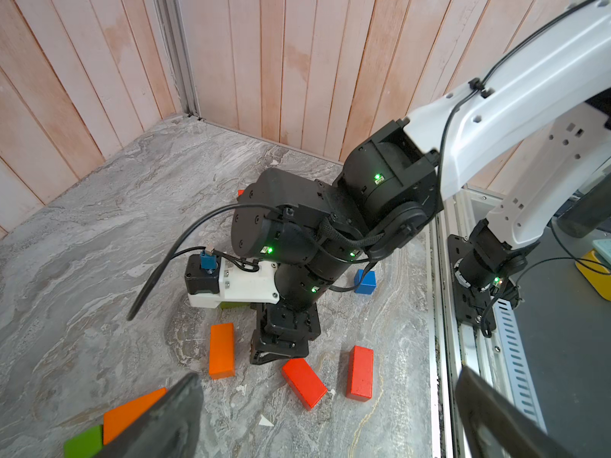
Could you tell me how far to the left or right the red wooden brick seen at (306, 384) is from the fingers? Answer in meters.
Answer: left by 0.029
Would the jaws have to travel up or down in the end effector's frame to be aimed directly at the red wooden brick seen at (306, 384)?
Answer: down
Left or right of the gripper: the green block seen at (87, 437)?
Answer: left
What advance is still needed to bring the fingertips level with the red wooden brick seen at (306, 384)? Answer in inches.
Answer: 5.9
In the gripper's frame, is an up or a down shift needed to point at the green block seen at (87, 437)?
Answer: down
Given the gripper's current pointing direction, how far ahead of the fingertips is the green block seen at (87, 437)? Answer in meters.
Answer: 0.083
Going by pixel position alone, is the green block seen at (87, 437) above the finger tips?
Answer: no
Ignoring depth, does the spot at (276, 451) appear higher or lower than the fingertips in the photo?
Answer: lower
